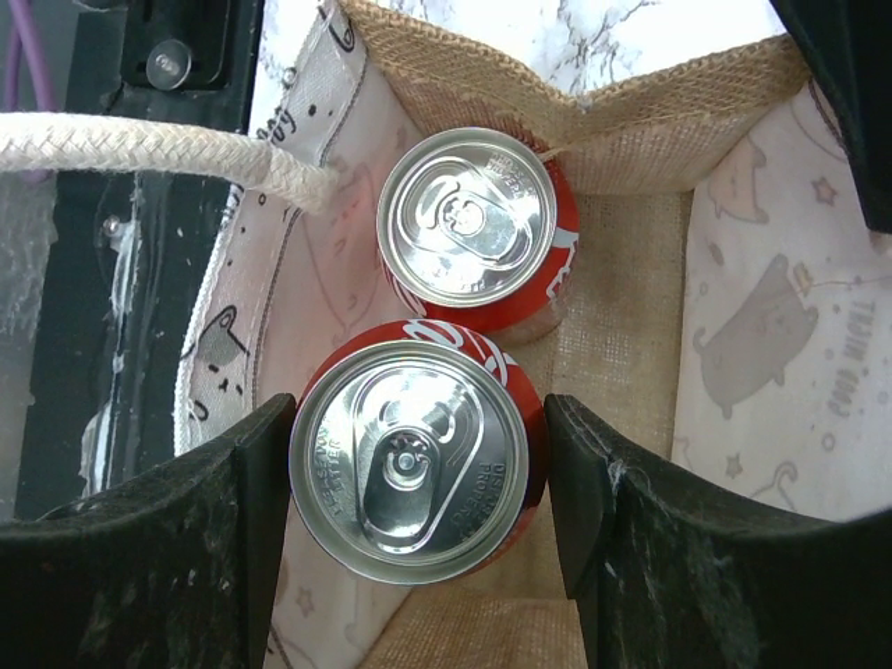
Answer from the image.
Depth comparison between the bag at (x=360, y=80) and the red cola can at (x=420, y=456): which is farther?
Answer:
the bag
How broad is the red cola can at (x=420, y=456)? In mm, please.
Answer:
roughly 60 millimetres
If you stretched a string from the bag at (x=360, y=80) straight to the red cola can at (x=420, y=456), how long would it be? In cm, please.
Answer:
roughly 10.5 centimetres
